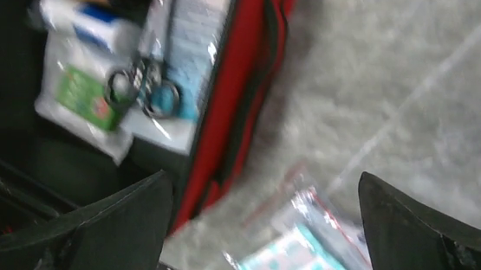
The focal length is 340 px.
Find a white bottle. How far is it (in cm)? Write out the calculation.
Position in the image: (71, 16)
Edge pixels: (81, 40), (94, 6)
Span in the image = √((94 - 81)² + (40 - 6)²) = 36 px
Real span ≈ 2.9 cm
Distance = focal length · real span / span in the image = 340 · 2.9 / 36 = 27.4 cm
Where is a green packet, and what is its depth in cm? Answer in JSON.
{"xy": [81, 92], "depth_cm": 27.8}
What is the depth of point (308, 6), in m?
0.242
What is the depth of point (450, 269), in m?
0.071
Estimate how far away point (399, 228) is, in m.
0.100
